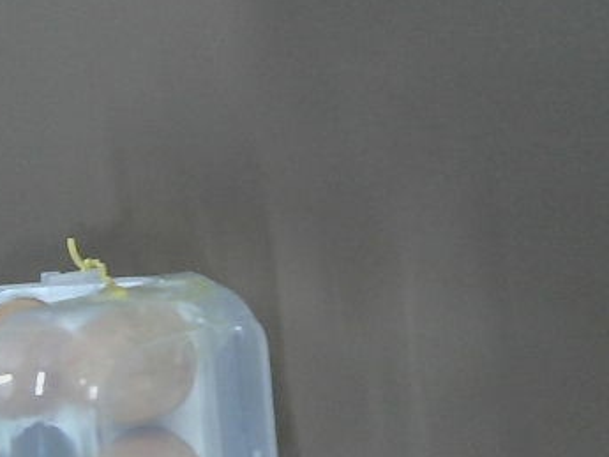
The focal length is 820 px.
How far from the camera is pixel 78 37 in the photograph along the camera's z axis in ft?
1.055

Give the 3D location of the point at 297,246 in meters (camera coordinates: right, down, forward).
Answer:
(-0.003, 0.006, 0.295)

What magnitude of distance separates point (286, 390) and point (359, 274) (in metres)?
0.051

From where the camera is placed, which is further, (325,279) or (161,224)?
(161,224)

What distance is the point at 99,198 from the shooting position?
32.3 centimetres

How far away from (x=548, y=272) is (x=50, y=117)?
0.660 ft

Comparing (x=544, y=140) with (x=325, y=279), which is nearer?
(x=544, y=140)

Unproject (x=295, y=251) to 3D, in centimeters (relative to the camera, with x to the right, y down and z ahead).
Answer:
(-0.3, 0.8, 29.6)

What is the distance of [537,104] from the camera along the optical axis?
0.264 m

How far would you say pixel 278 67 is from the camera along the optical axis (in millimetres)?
293

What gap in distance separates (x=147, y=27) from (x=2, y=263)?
0.117 meters

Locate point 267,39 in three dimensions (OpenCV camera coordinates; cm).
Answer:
(-1.4, -6.9, 29.4)

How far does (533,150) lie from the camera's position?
265 millimetres

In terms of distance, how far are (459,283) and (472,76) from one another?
2.72 inches

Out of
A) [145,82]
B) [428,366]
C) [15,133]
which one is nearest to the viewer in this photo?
[428,366]

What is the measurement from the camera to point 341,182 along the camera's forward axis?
288mm

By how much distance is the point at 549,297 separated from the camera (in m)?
0.267

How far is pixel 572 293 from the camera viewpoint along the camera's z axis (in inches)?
10.40

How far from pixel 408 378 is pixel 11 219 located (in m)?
0.175

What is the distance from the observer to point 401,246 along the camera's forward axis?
28.2cm

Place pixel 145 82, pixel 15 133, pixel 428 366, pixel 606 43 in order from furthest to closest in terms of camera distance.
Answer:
1. pixel 15 133
2. pixel 145 82
3. pixel 428 366
4. pixel 606 43

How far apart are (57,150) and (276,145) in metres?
0.096

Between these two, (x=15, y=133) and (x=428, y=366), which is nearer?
(x=428, y=366)
